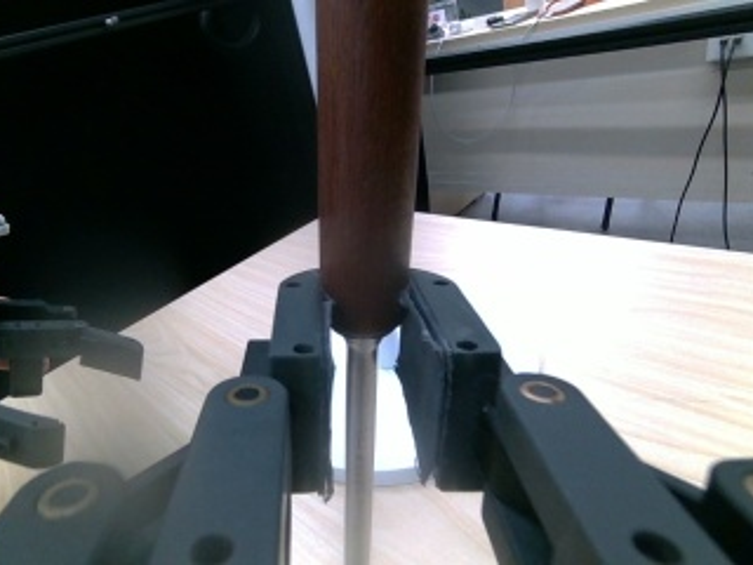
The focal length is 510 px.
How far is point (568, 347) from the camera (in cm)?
36.8
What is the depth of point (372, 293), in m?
0.081
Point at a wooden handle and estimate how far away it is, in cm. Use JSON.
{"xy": [370, 253], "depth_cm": 7.7}
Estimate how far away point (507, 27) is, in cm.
142.0
